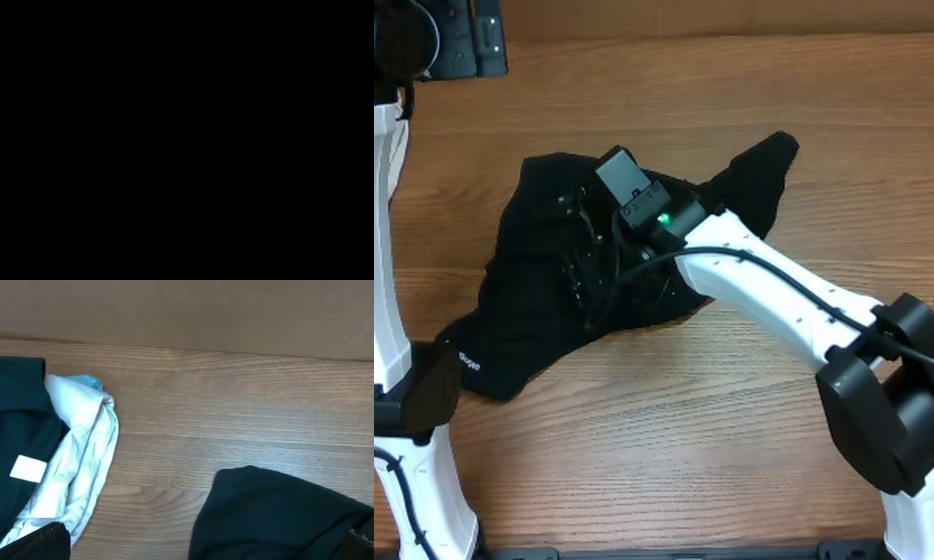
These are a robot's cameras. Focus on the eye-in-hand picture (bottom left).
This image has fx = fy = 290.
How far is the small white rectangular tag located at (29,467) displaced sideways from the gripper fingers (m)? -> Left 0.216 metres
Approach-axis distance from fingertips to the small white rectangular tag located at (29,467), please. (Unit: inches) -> Roughly 8.7 inches
